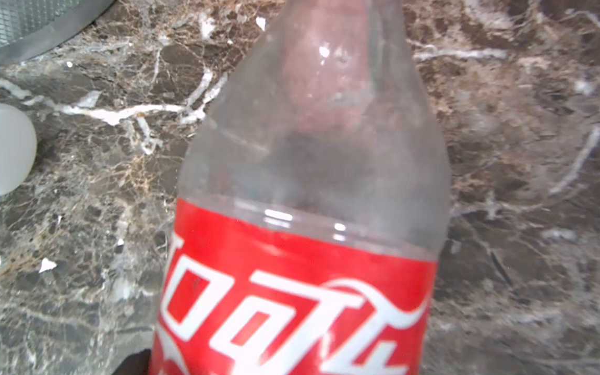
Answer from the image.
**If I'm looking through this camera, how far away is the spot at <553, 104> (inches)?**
About 7.7in from the camera.

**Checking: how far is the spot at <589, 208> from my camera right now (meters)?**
That's 0.187m.

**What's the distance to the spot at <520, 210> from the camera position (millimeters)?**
About 185mm.

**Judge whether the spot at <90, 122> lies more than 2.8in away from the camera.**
yes

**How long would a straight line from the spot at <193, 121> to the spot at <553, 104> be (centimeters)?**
About 18.4cm.

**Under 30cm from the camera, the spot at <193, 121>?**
yes

